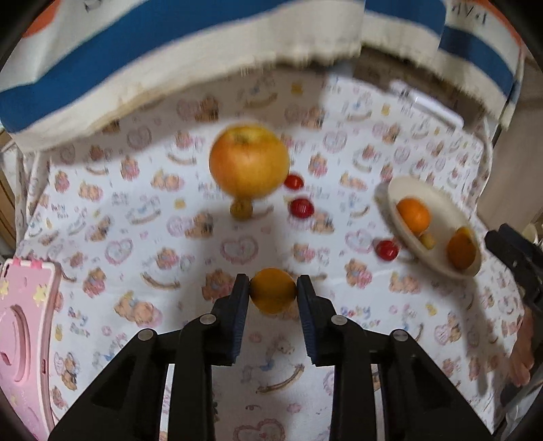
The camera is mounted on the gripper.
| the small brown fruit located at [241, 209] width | 0.9 inches |
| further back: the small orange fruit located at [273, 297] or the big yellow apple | the big yellow apple |
